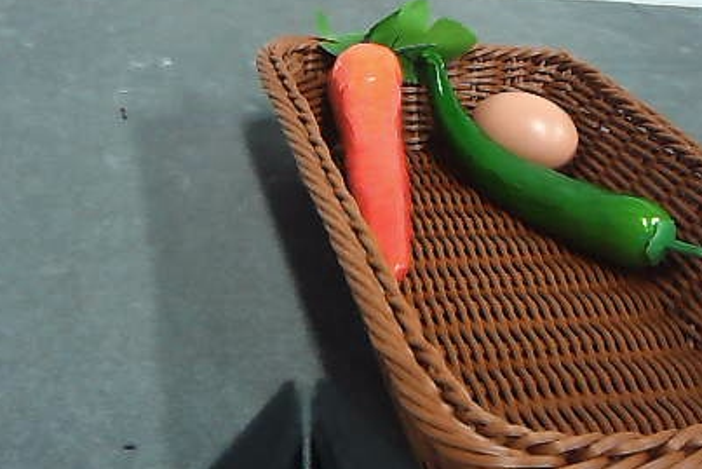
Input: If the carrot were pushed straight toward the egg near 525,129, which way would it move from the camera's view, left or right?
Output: right
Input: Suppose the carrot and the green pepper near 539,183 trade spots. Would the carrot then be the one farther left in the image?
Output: no
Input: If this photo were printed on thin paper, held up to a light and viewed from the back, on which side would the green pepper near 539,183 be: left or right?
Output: left
